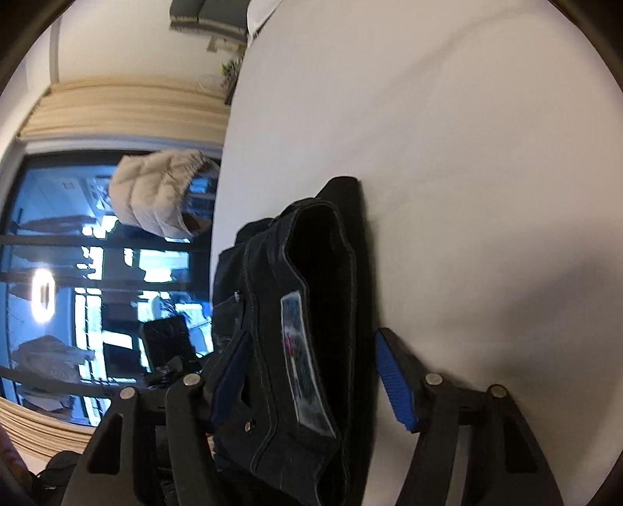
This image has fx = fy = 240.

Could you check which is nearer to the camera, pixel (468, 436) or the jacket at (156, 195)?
pixel (468, 436)

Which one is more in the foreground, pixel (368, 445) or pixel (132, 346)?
pixel (368, 445)

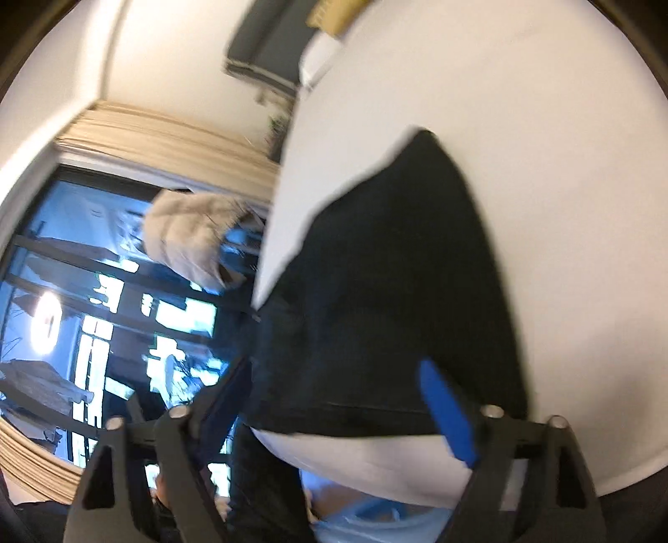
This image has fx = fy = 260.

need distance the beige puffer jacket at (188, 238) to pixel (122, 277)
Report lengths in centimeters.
50.5 centimeters

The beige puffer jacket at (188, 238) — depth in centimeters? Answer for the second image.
117.0 centimeters

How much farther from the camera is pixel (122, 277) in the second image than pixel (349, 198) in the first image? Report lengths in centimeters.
98.8 centimeters

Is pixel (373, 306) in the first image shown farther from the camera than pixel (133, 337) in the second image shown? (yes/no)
no

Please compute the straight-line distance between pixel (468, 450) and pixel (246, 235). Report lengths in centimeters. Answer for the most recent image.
155.9 centimeters

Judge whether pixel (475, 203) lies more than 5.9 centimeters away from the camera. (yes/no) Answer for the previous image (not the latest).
yes

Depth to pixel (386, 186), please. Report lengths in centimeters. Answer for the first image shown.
12.0 centimeters

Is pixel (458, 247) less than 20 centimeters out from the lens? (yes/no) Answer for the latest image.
yes

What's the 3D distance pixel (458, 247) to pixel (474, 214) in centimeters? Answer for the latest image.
2.5 centimeters

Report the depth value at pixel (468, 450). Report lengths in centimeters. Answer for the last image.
6.1 centimeters

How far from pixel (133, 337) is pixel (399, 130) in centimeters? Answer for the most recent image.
272.7 centimeters

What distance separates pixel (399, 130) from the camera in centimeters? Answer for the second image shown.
26.1 centimeters

